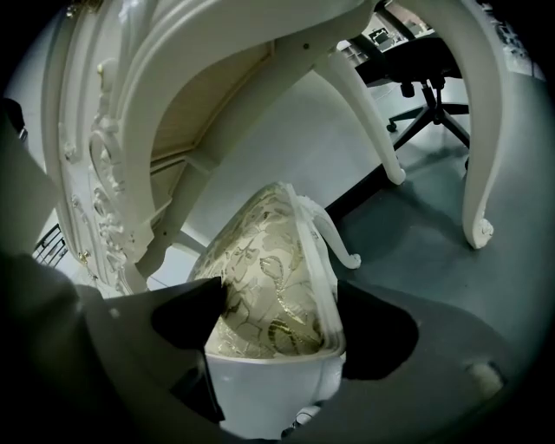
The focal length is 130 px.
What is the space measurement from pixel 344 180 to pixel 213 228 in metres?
0.651

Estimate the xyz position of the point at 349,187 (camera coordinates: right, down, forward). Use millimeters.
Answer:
(318, -138, 521)

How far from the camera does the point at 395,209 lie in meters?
0.414

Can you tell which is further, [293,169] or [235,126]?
[293,169]

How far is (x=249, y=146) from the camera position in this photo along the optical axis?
1.386ft

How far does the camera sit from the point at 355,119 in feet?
1.190

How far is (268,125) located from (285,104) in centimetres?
9.0

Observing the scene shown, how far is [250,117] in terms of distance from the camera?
32.5 centimetres

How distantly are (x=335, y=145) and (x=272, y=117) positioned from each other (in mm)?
243

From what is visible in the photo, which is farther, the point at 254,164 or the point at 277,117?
the point at 254,164

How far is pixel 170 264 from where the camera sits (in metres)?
0.809

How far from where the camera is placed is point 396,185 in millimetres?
447

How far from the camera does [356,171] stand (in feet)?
1.570

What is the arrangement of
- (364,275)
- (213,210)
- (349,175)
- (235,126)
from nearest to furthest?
(235,126)
(364,275)
(349,175)
(213,210)

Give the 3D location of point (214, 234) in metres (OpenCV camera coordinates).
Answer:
(-0.325, 0.080, 0.648)

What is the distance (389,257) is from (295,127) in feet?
1.794

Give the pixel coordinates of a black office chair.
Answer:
(425, 70)

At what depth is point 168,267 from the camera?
0.835m

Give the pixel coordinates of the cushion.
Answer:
(264, 287)
